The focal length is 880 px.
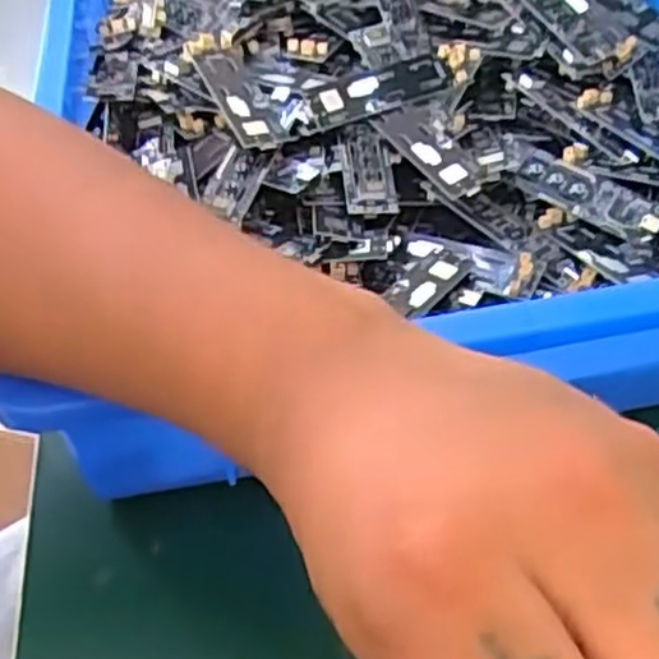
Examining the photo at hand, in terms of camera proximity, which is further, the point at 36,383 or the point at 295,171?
the point at 295,171

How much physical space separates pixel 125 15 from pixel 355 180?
8.23 inches

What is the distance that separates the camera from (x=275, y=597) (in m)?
0.307

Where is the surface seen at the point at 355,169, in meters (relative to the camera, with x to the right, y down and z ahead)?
(0.013, -0.078, 0.444)

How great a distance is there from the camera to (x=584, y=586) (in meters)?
0.140

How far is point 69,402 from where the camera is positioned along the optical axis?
0.933 ft

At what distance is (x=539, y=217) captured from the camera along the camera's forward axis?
0.441 meters

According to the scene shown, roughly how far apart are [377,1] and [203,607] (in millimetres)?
372

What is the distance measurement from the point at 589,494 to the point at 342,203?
29.8 cm

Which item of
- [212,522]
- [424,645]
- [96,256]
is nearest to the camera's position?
[424,645]

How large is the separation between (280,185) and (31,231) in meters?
0.196

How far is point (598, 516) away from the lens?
0.145 metres

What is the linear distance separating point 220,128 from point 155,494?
0.670 ft

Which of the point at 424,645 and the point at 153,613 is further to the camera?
the point at 153,613

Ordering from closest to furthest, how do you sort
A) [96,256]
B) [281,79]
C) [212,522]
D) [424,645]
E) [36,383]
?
[424,645]
[96,256]
[36,383]
[212,522]
[281,79]

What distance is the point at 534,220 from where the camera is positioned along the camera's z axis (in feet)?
1.445

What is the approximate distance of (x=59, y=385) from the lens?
0.281 metres

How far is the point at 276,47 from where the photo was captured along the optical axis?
51.2 cm

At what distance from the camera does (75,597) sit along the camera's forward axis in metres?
0.313

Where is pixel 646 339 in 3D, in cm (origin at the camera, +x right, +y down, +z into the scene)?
(11.5, 0.4, 31.2)

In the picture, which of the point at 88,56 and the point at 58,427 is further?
the point at 88,56

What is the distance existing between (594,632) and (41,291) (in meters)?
0.171

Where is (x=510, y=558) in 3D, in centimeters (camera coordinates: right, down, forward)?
(3.0, 3.8, 14.1)
